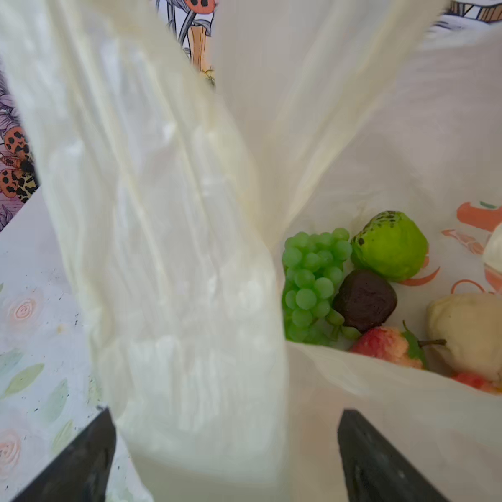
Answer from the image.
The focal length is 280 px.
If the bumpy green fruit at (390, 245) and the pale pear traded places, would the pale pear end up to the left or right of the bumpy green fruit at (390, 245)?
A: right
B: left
B
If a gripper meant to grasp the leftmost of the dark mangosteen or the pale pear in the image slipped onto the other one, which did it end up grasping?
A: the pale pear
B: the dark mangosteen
A
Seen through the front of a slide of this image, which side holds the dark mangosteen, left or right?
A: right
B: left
A
